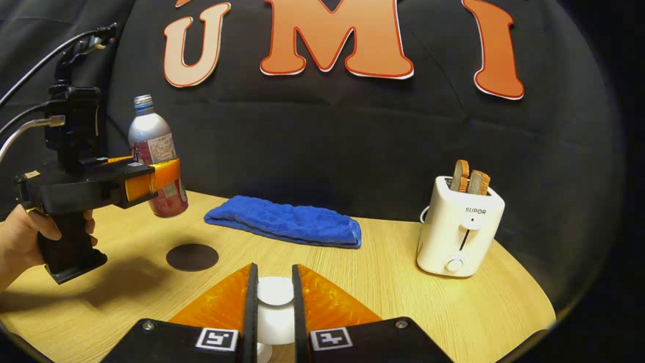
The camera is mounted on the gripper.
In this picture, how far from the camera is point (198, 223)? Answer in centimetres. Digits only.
48.4

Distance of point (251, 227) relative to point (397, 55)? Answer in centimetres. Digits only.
54.3

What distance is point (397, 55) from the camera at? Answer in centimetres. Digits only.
43.3

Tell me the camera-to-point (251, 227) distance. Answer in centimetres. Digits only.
49.2

